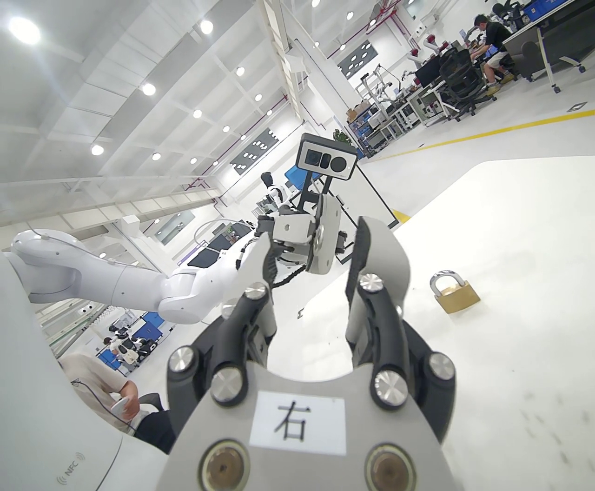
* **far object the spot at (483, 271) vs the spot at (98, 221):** The spot at (98, 221)
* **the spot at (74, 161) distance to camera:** 376.6 centimeters
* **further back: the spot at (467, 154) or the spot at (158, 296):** The spot at (467, 154)
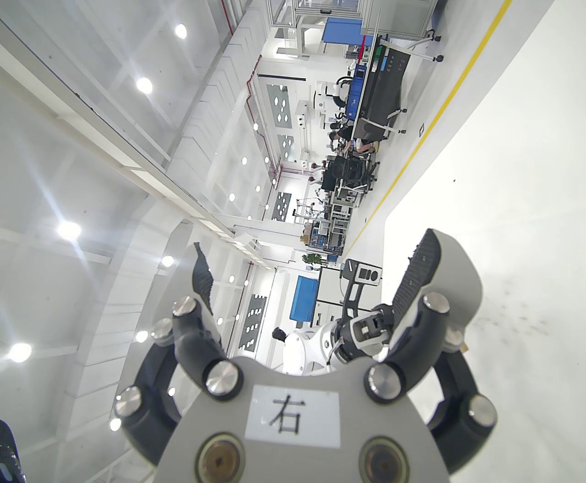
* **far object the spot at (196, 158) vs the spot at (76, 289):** The spot at (196, 158)
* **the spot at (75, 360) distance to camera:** 308.6 centimeters
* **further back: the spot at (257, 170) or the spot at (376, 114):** The spot at (257, 170)
